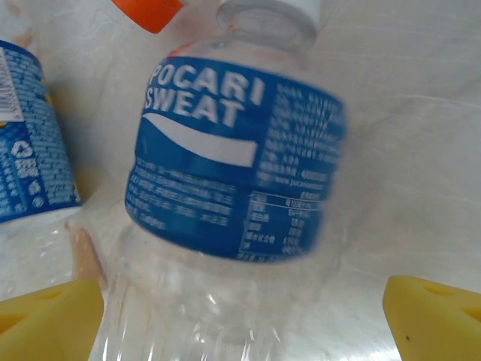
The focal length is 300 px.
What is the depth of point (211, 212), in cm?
7.2
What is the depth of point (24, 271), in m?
0.182
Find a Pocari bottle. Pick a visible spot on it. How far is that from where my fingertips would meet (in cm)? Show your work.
Where the fingertips would meet: pixel (241, 292), depth ≈ 9.3 cm
Pocari bottle: pixel (234, 161), depth ≈ 6.9 cm
Forward = object depth − fingertip depth = 6.9 − 9.3 = -2.4 cm
Right of the fingertips ≈ -0.2 cm
Down from the fingertips ≈ -4.0 cm
Total distance = √(forward² + right² + down²) = √((-2.4)² + (-0.2)² + (-4.0)²) = 4.7 cm
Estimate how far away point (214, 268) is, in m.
0.142
